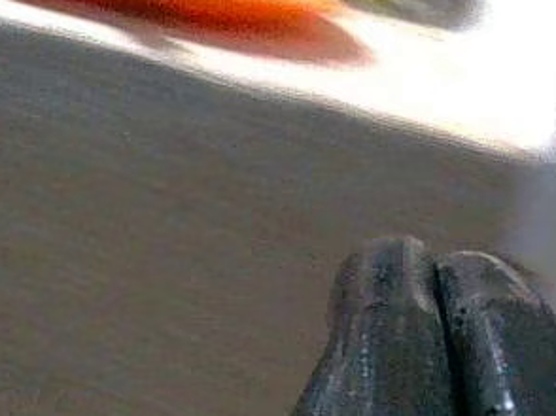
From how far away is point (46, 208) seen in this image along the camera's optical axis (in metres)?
0.273

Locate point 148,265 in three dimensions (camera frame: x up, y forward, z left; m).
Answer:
(-0.020, 0.275, 0.045)

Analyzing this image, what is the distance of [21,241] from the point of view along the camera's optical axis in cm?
28.1

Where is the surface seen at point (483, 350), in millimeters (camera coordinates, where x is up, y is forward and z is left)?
(-13, 68, -19)

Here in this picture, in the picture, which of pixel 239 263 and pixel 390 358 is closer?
pixel 390 358

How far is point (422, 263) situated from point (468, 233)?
16.8 centimetres

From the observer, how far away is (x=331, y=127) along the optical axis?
0.801 feet

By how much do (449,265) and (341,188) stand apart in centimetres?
16.6

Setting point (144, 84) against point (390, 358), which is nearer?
point (390, 358)

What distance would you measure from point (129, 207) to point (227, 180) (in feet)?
0.119

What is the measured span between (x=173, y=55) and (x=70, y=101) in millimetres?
37

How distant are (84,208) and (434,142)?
0.121 meters

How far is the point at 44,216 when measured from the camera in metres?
0.275

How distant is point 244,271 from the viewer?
0.882 ft

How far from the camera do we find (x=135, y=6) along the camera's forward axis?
0.932 ft

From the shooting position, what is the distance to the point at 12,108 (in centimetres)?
26.1

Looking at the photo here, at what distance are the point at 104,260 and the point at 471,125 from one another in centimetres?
13.5

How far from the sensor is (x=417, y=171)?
0.244m

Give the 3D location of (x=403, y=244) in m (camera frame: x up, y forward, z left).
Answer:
(-0.004, 0.092, -0.015)

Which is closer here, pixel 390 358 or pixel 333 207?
pixel 390 358

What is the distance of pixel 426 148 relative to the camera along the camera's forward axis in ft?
0.789
